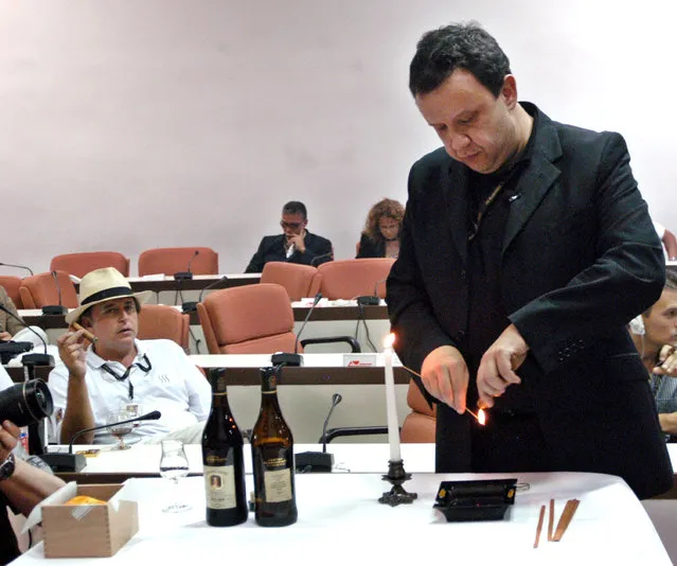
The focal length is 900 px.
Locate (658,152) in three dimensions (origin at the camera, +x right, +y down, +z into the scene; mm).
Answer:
(3194, -1306, 8945)

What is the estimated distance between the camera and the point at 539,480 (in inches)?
62.9

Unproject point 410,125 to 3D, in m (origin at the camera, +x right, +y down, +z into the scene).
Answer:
(0.75, -1.64, 9.35)

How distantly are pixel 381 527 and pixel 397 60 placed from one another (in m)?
8.35

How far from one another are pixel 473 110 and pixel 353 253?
8.12 meters

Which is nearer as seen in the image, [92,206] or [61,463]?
[61,463]

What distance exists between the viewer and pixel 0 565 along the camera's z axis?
1852 mm

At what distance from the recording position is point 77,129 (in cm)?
962

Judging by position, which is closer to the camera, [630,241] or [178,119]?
[630,241]

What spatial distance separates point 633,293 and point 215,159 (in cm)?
841

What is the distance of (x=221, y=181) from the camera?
958 cm

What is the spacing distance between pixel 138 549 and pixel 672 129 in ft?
28.0

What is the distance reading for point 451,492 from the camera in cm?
151

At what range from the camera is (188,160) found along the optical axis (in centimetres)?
957

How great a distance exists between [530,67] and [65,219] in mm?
5141

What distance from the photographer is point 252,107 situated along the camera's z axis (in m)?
9.46

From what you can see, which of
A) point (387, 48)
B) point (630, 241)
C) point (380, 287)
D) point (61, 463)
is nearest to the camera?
point (630, 241)

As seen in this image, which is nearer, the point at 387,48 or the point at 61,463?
the point at 61,463

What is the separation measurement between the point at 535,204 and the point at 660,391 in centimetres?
151

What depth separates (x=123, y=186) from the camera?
963cm

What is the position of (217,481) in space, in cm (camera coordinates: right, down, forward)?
(-20, 33, 150)

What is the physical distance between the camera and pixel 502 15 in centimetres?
902

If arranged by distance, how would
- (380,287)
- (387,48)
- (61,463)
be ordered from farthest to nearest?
(387,48)
(380,287)
(61,463)
